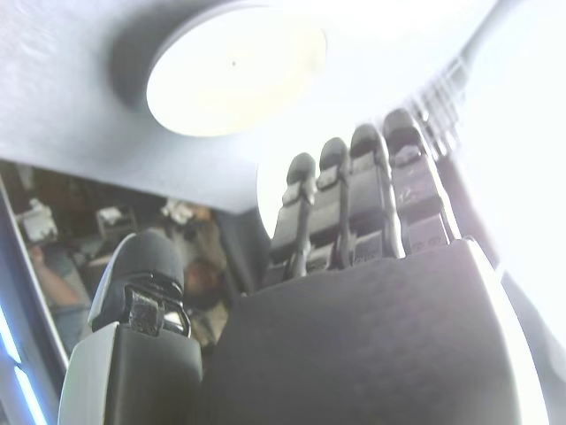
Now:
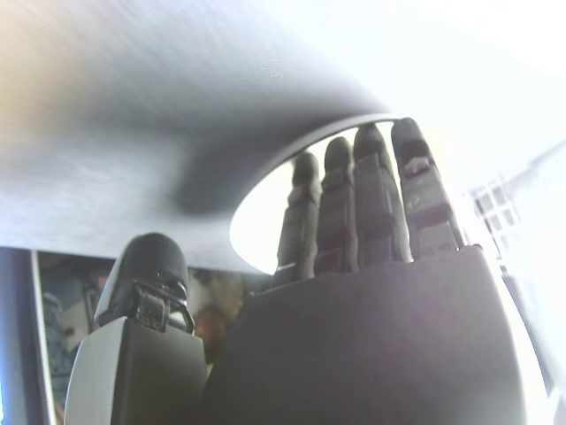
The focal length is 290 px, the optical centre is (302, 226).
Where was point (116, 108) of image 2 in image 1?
out of view
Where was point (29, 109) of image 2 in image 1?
out of view
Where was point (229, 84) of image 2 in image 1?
out of view
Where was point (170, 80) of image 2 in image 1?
out of view
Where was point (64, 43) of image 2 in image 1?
out of view
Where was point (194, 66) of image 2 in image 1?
out of view
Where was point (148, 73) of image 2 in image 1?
out of view
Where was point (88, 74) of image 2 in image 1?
out of view
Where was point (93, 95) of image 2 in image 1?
out of view
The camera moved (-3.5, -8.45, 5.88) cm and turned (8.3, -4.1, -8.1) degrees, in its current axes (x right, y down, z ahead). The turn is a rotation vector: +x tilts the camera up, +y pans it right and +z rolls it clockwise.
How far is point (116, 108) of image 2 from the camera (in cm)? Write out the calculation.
Same point in image 1: out of view, so can't triangulate
Estimated depth ≈ 12.5 cm
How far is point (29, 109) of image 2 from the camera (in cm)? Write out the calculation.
Same point in image 1: out of view, so can't triangulate
Estimated depth ≈ 11.2 cm
